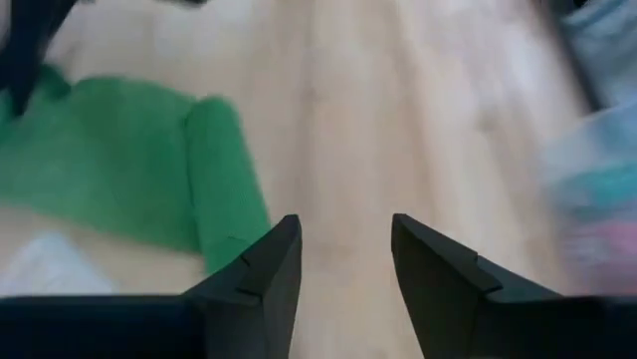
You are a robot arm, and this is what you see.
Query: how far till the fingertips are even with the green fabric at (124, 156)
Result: 9 cm
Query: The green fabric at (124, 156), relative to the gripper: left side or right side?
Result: Left
